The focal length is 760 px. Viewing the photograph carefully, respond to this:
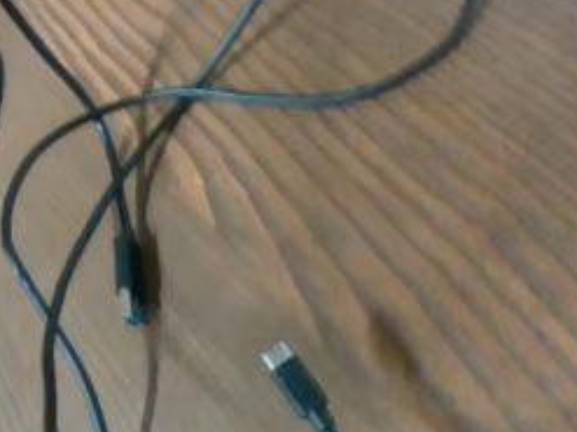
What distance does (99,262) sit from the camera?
343 millimetres

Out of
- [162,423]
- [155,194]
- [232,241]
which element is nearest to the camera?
[162,423]

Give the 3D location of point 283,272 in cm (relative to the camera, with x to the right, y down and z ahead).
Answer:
(-0.2, 2.2, 29.9)

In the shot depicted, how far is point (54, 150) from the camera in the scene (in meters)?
0.388

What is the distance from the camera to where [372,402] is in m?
0.262

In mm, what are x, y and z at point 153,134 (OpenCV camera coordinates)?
(-64, -38, 361)

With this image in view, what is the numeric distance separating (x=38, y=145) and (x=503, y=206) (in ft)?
0.797

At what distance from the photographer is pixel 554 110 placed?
0.279m

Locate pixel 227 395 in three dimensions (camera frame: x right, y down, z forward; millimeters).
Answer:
(-24, 69, 287)

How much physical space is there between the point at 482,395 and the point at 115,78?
0.245 m

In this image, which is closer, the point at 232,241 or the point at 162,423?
the point at 162,423

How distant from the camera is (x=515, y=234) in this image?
0.871ft

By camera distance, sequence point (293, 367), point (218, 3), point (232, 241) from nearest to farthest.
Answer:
point (293, 367) < point (232, 241) < point (218, 3)

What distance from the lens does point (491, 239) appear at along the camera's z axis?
269mm

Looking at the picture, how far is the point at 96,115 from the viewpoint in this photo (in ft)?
1.260

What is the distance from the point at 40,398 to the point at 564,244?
225mm

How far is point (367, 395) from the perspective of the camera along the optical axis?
0.864ft

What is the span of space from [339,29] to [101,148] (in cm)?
12.9

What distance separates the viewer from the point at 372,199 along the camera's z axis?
29.6cm

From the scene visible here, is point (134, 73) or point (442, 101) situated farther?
point (134, 73)

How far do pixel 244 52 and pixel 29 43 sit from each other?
150 millimetres

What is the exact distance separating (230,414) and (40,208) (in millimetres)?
158

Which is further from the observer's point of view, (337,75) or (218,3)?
(218,3)
